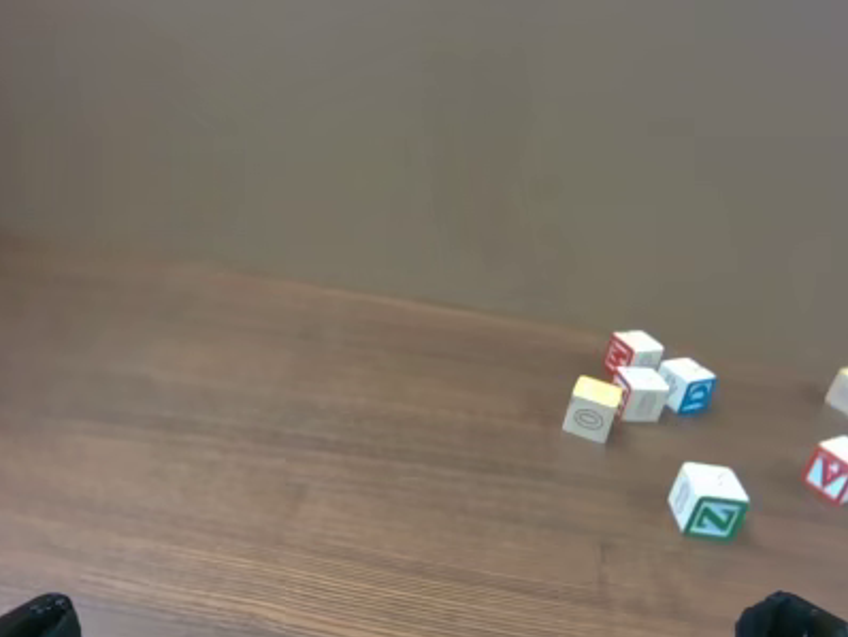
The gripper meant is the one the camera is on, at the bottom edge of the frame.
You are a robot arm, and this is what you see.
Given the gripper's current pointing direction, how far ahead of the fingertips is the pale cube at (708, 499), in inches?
Looks like 9.6 inches.
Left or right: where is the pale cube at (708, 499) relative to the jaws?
Right, I think.
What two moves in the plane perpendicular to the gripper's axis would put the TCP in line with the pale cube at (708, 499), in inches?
The gripper should go 6.2 inches right and 6.0 inches down.
